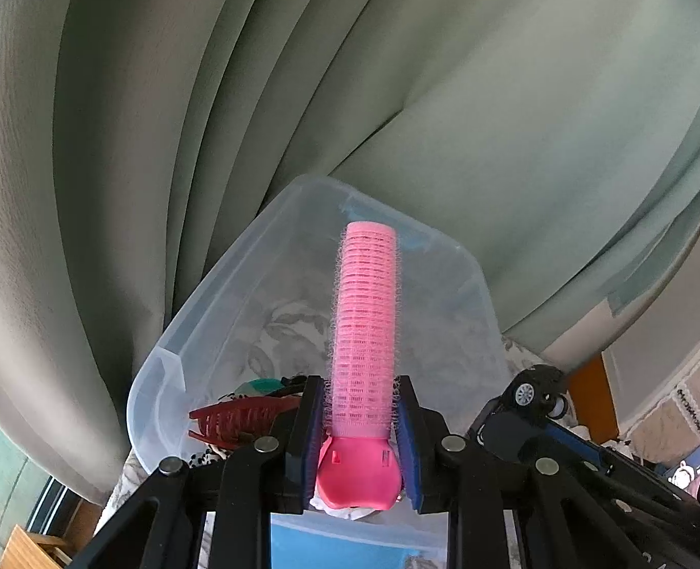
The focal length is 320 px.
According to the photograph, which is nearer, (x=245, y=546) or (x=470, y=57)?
(x=245, y=546)

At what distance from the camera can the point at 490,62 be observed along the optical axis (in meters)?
0.237

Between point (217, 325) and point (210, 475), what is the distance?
3.98 inches

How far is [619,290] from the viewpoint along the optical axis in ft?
1.283

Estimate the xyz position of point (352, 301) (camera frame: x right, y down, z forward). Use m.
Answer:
(0.001, 0.006, 0.104)

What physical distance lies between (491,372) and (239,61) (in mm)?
309

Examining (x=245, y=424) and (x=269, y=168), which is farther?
(x=269, y=168)

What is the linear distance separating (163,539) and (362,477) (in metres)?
0.060

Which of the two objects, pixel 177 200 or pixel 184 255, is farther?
pixel 184 255

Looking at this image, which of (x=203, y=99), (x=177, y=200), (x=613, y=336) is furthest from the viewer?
(x=613, y=336)

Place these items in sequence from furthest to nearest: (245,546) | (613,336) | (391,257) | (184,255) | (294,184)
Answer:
(613,336) → (184,255) → (294,184) → (391,257) → (245,546)

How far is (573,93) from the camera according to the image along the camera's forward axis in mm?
243

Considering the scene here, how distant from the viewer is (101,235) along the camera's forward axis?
14.4 centimetres

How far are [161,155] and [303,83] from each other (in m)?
0.211

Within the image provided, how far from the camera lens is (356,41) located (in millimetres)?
264

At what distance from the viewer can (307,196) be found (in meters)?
0.291

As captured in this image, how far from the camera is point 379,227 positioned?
0.124 metres

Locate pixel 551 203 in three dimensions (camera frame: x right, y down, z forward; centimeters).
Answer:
(26.8, -11.3, 35.2)

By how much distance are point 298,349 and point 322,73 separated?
30.7 centimetres

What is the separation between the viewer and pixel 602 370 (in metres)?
0.446

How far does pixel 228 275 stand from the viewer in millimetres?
160

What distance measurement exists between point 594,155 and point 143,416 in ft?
1.603

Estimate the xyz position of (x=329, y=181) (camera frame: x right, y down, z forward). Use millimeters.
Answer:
(-20, -102, 300)
